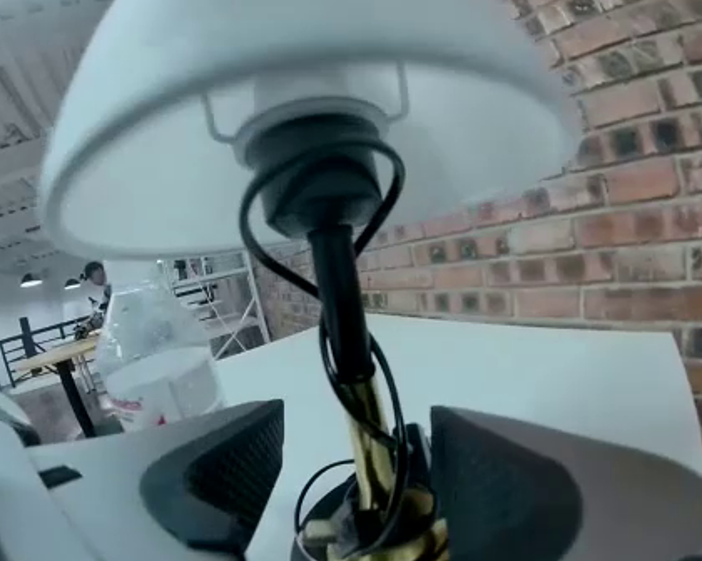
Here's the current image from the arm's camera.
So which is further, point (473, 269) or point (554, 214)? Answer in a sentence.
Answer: Point (473, 269) is further.
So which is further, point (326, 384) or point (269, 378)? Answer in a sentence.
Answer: Point (269, 378) is further.
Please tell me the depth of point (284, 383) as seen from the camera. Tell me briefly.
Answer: Depth: 43.3 centimeters.
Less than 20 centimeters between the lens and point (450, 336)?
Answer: No
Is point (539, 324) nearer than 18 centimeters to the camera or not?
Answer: No
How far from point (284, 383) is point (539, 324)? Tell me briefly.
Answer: 48.8 centimeters
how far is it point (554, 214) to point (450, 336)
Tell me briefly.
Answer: 29.7 centimeters or so.
